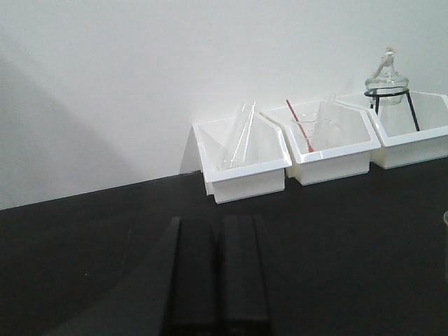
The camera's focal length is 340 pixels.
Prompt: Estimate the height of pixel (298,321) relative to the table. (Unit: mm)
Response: It's 220 mm up.

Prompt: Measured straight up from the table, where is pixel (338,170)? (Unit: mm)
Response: Its height is 17 mm.

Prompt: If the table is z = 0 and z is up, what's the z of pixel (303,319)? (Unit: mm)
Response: Its height is 219 mm.

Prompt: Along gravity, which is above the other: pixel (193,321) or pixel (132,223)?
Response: Pixel (193,321) is higher.

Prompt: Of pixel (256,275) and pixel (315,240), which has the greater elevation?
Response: It's pixel (256,275).

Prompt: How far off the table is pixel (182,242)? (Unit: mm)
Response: It's 223 mm up.

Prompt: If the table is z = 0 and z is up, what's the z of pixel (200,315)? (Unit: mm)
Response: It's 222 mm up.

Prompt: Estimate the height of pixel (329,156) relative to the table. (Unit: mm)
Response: It's 54 mm up.

